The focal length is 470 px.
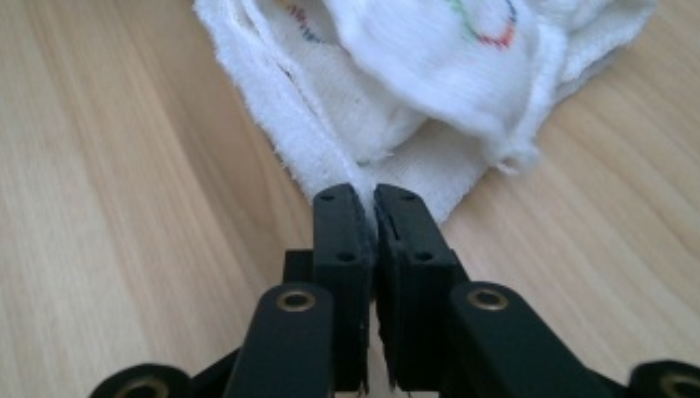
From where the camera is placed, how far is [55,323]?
0.109 metres

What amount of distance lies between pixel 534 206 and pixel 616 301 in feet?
0.109

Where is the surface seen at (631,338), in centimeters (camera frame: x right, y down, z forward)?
(7.4, 3.7, 12.8)

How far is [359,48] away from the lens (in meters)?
0.099

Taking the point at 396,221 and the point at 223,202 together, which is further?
the point at 223,202

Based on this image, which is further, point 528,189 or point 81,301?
point 528,189

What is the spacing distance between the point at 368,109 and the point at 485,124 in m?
0.026

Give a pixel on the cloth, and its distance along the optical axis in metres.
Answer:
(431, 29), 0.103 metres

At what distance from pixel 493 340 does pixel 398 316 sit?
1.7cm

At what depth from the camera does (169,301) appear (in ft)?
0.379

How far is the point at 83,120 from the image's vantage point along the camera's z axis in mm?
136

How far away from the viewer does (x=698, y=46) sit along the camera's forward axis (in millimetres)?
189

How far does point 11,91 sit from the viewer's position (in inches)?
5.39

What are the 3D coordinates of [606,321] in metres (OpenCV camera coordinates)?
(0.068, 0.033, 0.130)

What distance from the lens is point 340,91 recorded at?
11.3 cm

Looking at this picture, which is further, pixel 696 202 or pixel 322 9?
pixel 696 202

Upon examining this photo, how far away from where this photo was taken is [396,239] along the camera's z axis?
0.081 metres

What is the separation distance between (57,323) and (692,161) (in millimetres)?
196
